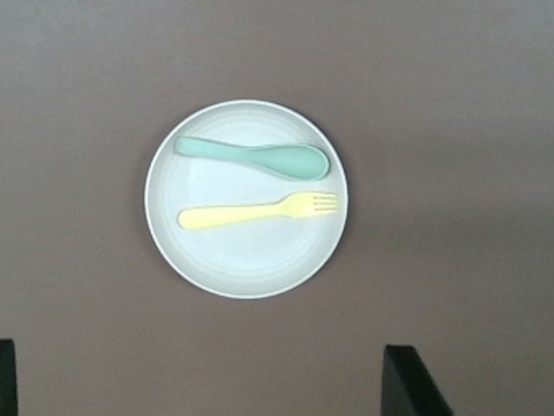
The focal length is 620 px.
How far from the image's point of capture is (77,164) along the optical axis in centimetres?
61.7

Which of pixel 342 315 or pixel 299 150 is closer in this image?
pixel 299 150

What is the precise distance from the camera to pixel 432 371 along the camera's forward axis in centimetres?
68.1

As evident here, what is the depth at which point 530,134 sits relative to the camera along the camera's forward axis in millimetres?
629

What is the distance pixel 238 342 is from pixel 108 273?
0.154 meters

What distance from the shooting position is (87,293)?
2.127ft

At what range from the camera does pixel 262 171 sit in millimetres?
623

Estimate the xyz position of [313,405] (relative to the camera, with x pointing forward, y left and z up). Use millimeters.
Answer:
(686, -38, -208)

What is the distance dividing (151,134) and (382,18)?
25.4 centimetres

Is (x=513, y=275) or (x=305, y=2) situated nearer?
(x=305, y=2)

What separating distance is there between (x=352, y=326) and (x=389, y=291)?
5.3 cm

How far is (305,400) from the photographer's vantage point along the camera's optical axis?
26.94 inches

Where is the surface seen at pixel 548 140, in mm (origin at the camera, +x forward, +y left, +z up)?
(631, -270, 68)

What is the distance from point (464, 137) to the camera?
2.059 feet

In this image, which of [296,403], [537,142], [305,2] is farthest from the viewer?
[296,403]

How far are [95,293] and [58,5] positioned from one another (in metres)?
0.294

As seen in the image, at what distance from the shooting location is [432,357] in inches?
26.68

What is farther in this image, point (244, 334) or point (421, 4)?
point (244, 334)

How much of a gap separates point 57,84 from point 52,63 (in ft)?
0.069

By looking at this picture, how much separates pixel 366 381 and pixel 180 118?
0.338 m

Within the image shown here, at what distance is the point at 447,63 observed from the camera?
2.001 feet

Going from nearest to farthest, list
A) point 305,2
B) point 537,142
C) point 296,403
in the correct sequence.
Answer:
point 305,2, point 537,142, point 296,403

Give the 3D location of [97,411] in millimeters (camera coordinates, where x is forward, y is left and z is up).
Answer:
(678, 193, -217)
